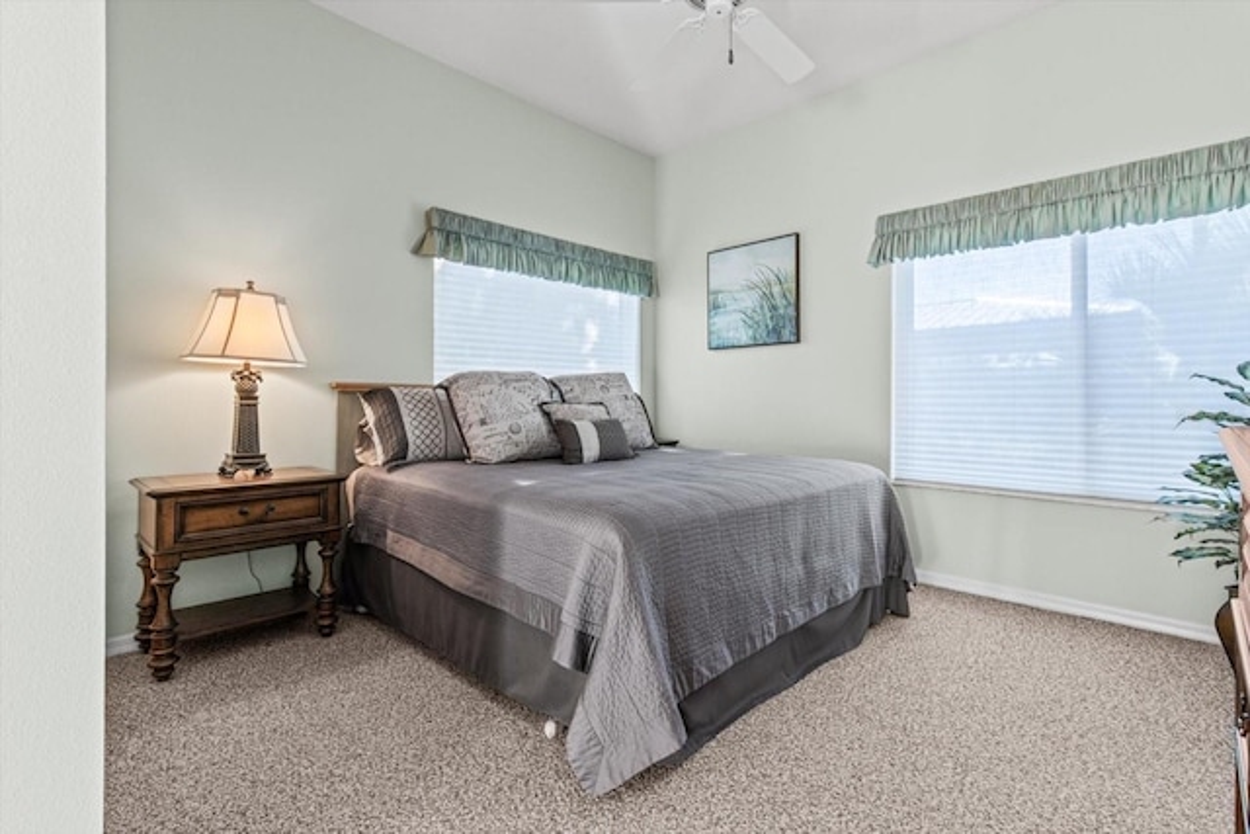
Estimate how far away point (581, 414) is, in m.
3.064
